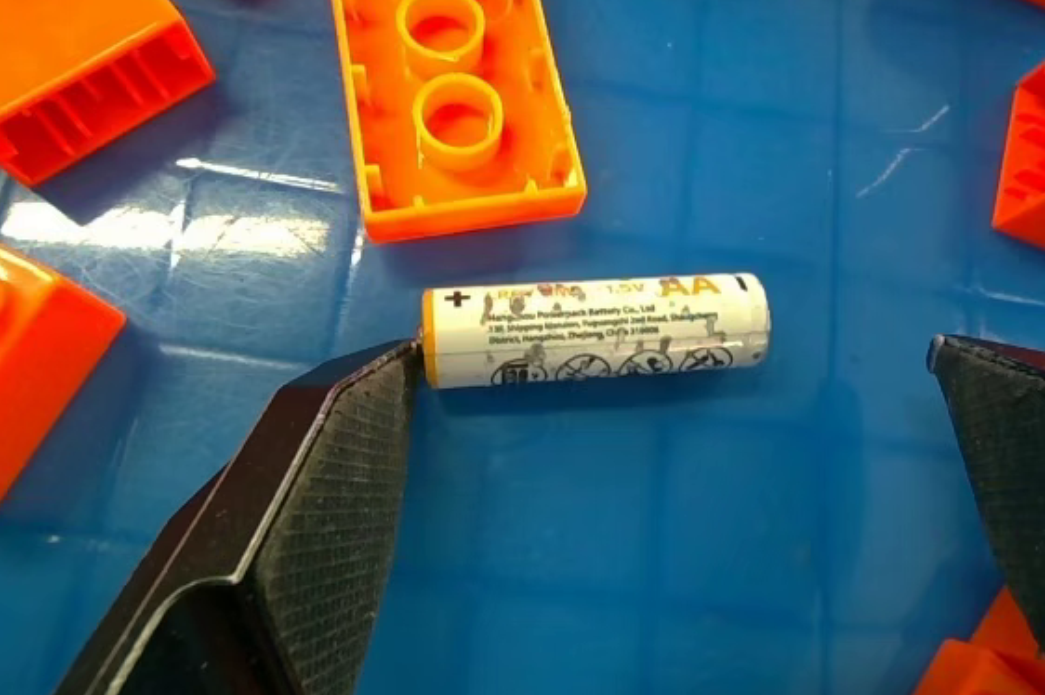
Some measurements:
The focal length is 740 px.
Next: overall length of the grey-silver battery. In m, please. Tell me briefly.
Answer: The physical length of the grey-silver battery comes to roughly 0.048 metres.
Would the grey-silver battery go between two walls 0.03 metres apart? Reply YES or NO.
Answer: YES
Estimate the camera's range to the grey-silver battery. In m, please. Tell me briefly.
Answer: Along the camera's viewing axis, the grey-silver battery is 0.099 metres out.
